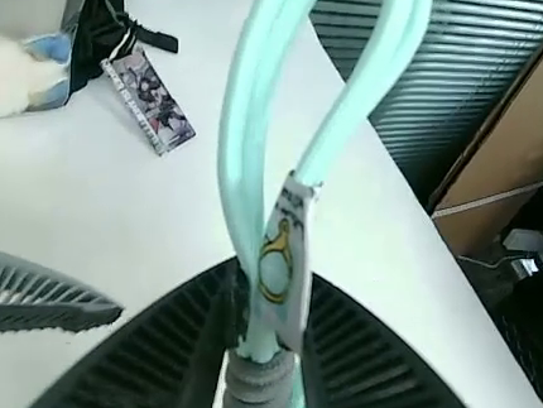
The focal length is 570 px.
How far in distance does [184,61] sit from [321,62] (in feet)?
0.568

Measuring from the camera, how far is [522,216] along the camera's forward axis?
1472mm

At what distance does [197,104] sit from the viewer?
569mm

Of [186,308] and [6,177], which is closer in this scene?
[186,308]

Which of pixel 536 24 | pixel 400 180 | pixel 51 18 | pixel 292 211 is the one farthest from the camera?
pixel 536 24

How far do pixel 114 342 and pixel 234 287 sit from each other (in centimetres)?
3.0

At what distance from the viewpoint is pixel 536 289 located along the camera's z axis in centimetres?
69.8

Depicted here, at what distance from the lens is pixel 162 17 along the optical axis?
627mm

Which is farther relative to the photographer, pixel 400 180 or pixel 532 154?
pixel 532 154

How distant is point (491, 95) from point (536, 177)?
11.58 inches

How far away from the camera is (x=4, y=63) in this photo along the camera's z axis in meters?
0.426

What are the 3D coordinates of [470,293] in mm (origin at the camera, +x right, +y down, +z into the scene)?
(193, 87, 552)

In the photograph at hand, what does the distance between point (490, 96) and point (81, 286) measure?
1.101 meters

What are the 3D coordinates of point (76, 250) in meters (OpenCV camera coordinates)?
(-0.147, 0.035, 0.437)

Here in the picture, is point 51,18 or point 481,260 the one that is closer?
point 51,18

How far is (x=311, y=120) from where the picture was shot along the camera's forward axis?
0.614m

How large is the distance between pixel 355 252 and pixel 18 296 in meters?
0.383

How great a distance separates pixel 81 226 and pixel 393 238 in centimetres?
29.0

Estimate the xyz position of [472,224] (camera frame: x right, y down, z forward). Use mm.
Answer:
(483, 48, 1360)

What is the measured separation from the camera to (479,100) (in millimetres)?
1141

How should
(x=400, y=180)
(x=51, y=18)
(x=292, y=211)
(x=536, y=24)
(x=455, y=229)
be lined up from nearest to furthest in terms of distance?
(x=292, y=211) → (x=51, y=18) → (x=400, y=180) → (x=536, y=24) → (x=455, y=229)

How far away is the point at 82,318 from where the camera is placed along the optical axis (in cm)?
19.5

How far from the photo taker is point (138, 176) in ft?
1.624
